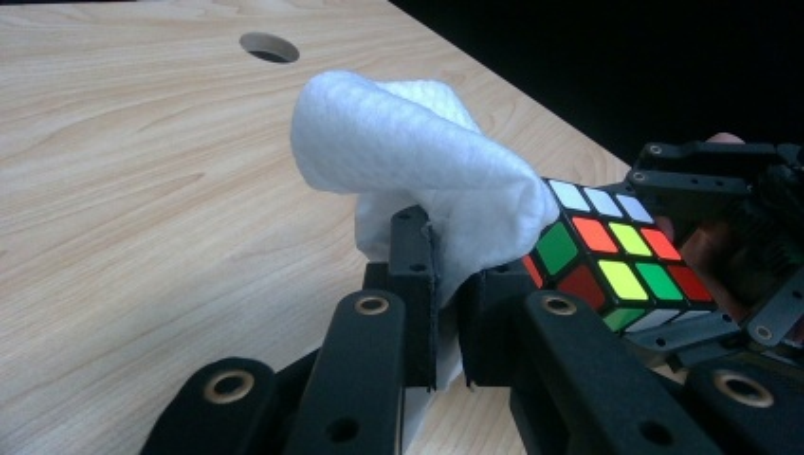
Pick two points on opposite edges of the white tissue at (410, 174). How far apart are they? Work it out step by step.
Physical span ~ 6.1 cm
Edges: (313, 79), (501, 263)
Span in the image = sqrt((501 - 313)**2 + (263 - 79)**2) = 263 px
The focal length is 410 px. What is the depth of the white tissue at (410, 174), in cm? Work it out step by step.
Distance from the camera = focal length * physical span / span in the image = 410 * 6.1 / 263 = 9.5 cm
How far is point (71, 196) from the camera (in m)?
0.195
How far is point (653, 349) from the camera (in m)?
0.137
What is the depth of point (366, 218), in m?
0.117
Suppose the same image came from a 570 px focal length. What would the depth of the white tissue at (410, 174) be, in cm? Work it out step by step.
Distance from the camera = focal length * physical span / span in the image = 570 * 6.1 / 263 = 13.2 cm
